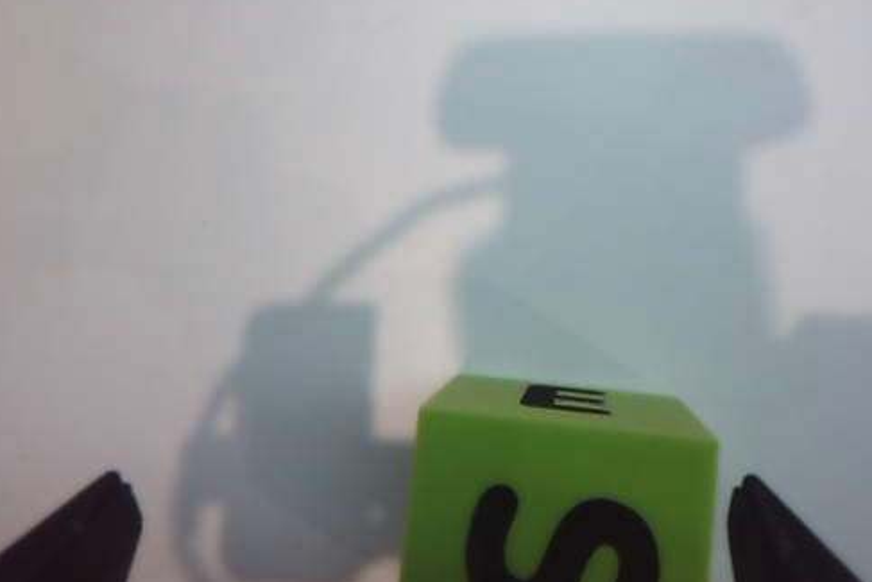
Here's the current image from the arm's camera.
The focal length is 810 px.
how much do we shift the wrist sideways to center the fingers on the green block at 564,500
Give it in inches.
Close to 0.7 in right.
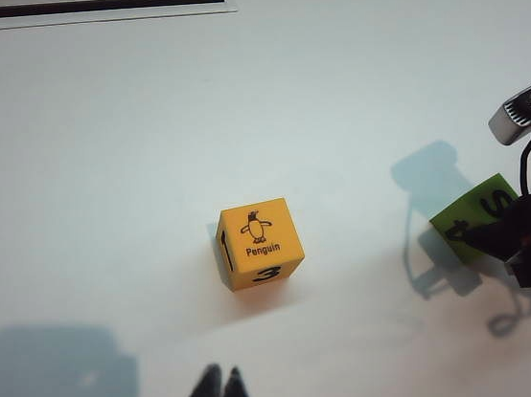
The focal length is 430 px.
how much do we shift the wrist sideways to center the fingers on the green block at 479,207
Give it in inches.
Close to 7.3 in right.
